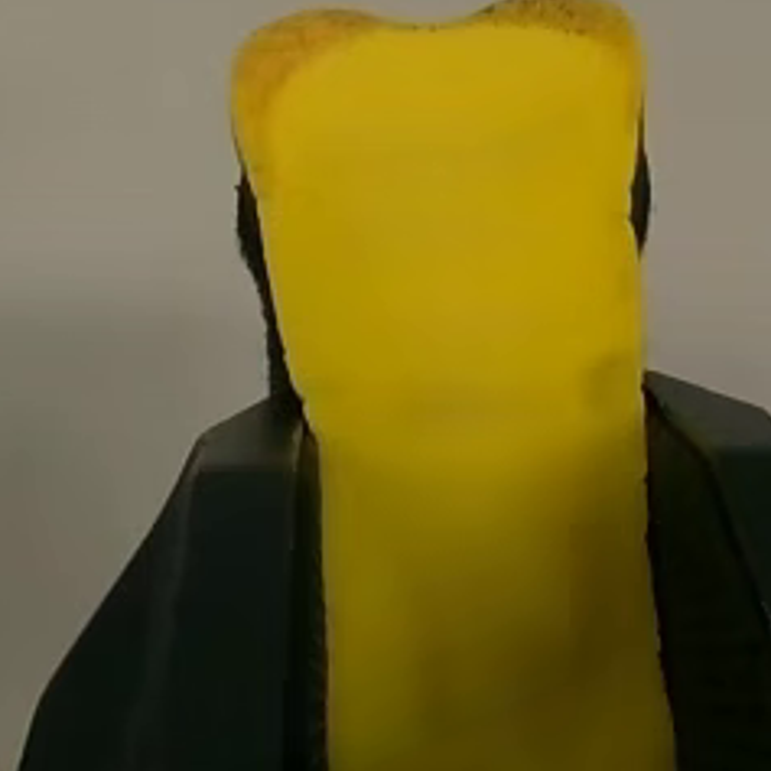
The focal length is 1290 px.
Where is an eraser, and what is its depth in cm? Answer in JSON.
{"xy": [470, 479], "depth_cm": 8.6}
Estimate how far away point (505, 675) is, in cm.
8.4
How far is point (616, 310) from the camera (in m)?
0.091
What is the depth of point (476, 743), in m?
0.083
